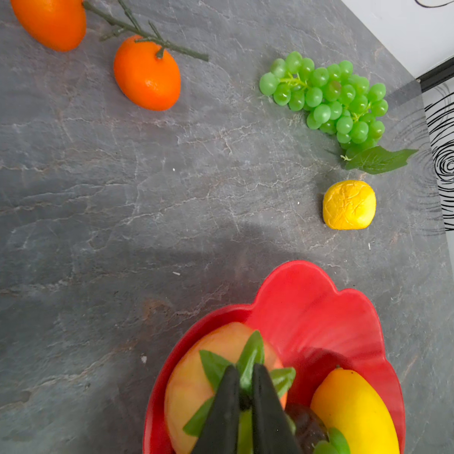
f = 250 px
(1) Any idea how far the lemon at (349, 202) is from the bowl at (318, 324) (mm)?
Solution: About 118 millimeters.
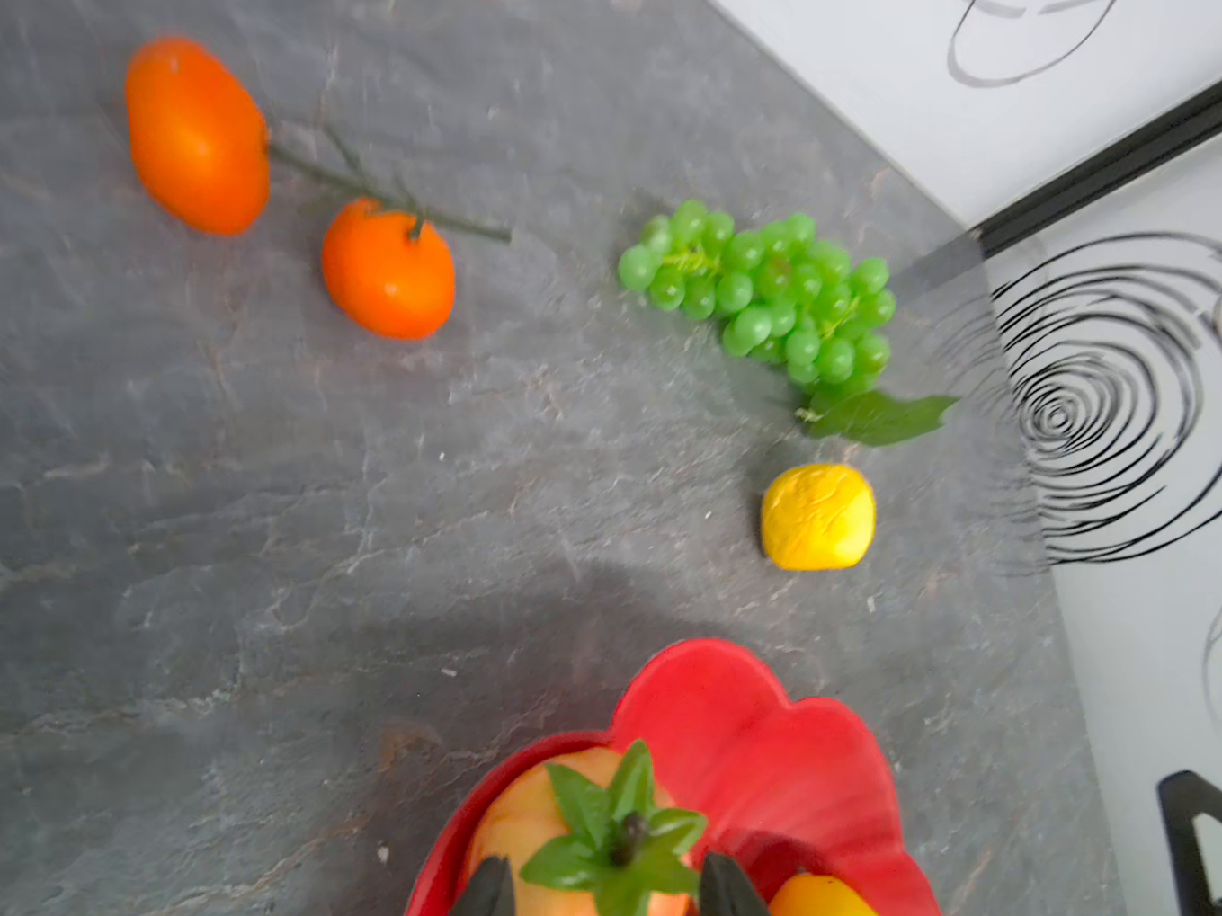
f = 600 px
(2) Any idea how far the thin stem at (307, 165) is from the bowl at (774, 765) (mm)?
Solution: About 276 millimeters.
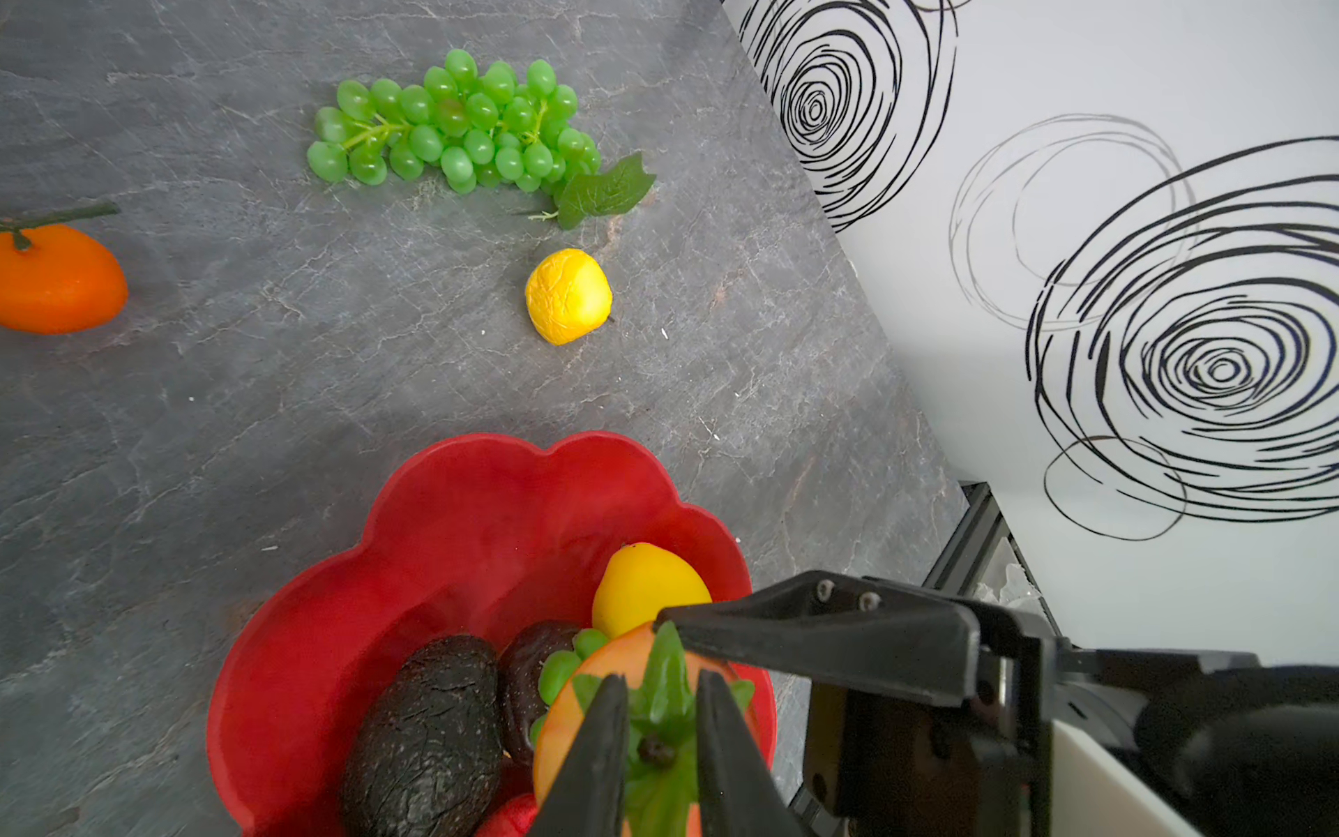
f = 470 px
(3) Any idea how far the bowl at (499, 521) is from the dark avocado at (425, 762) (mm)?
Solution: About 103 millimeters.
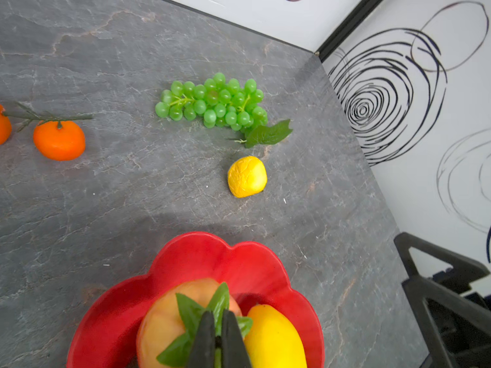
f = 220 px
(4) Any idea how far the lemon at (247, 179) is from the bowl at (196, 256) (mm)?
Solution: About 118 millimeters.
